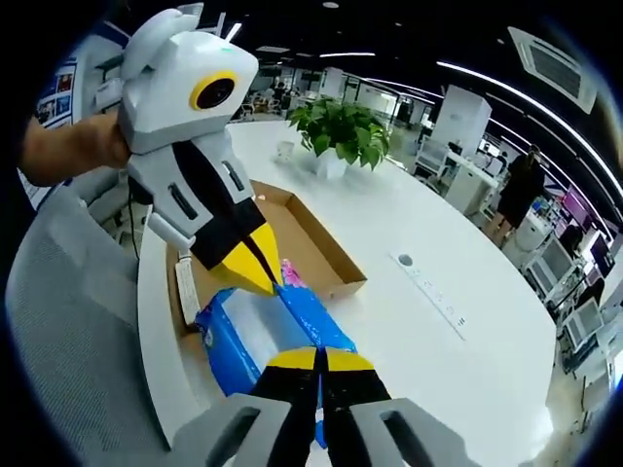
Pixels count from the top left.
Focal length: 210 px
### What's the distance from my viewpoint to point x=180, y=293? Roughly is fine. Don't use digits.
Twenty-five centimetres.

### What's the distance from my viewpoint to point x=214, y=117? Roughly is fine. Don't use digits.
Nine centimetres.

### What's the distance from my viewpoint to point x=433, y=401? Roughly is fine. Don't use digits.
Twenty-five centimetres.

### What's the distance from my viewpoint to point x=418, y=278? Roughly is fine. Don't use digits.
Forty-five centimetres.

